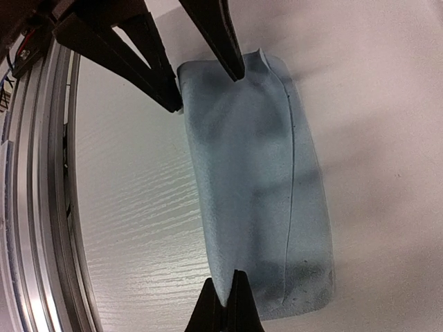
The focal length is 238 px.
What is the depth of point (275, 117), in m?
0.118
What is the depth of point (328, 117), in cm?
11.2
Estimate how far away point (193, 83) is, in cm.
13.2
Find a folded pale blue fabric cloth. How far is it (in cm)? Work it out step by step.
Position in the image: (256, 172)
Edges: (199, 195), (321, 175)
Size in pixels = √((321 - 199)² + (195 - 175)²) = 124 px
True size ≈ 6.0 cm
Depth = focal length × true size / size in pixels = 238 × 6.0 / 124 = 11.5 cm
